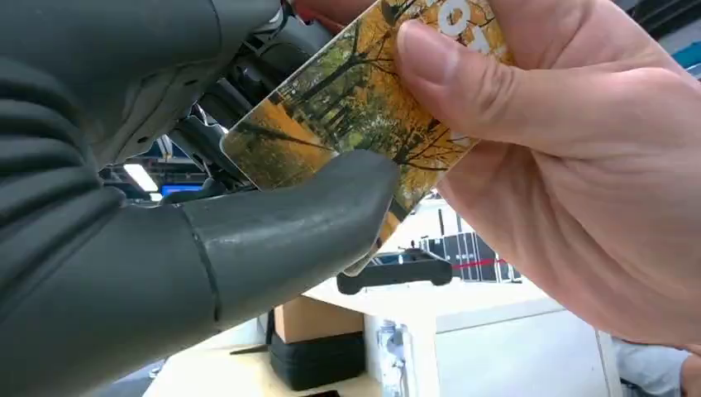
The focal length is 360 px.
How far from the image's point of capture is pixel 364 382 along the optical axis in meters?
0.853

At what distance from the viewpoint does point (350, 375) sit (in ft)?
2.921
